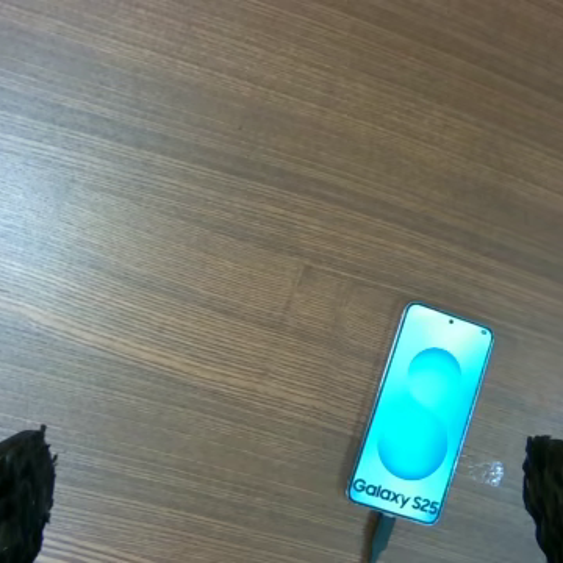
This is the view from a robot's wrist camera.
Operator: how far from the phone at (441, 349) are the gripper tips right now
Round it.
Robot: approximately 11 inches
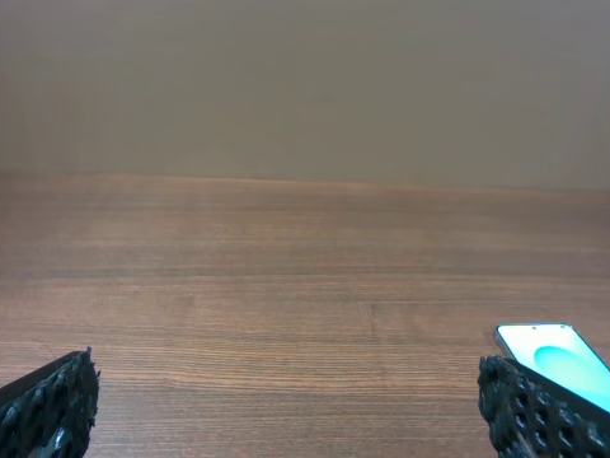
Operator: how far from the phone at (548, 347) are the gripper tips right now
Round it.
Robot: approximately 13 inches
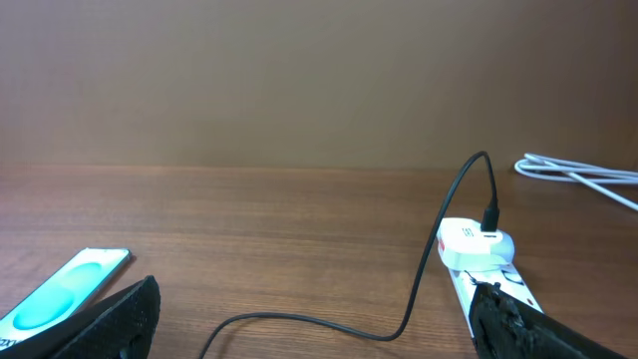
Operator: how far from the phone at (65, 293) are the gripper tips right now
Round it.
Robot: approximately 15 inches
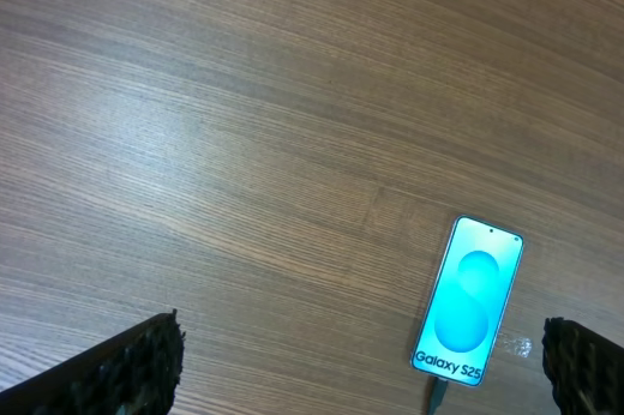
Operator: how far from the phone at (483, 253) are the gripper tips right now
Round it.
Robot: approximately 11 inches
